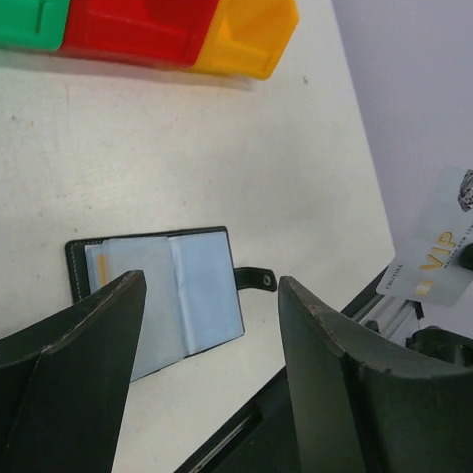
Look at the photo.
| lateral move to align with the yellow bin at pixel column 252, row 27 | 1.2 in to the right |
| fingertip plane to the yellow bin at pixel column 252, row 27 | 13.8 in |
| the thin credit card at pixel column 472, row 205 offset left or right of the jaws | 5.3 in to the right |
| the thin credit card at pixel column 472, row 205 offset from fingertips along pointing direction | 2.4 in |
